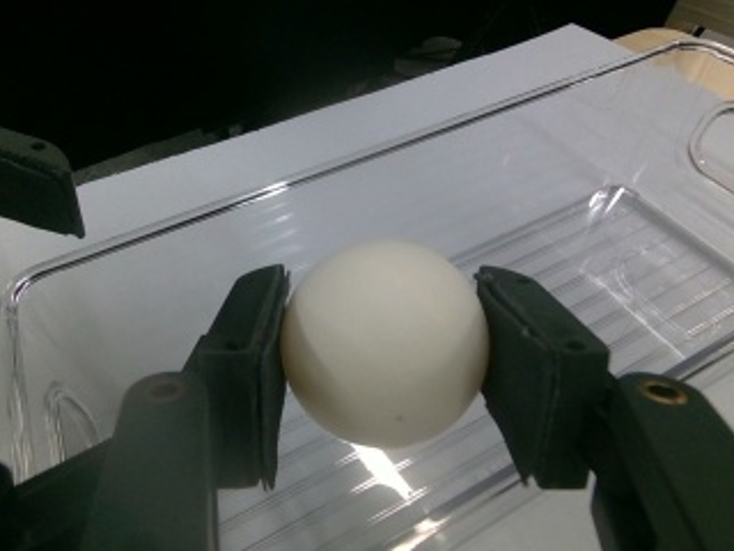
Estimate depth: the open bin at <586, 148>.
Approx. 27.8cm
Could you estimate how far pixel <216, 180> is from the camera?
Approx. 27.1cm
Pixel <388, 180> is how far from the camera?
Approx. 26.5cm
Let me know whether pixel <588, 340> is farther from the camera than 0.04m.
Yes
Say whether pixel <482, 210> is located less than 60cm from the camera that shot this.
Yes
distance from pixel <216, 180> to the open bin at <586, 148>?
Approx. 20.3cm
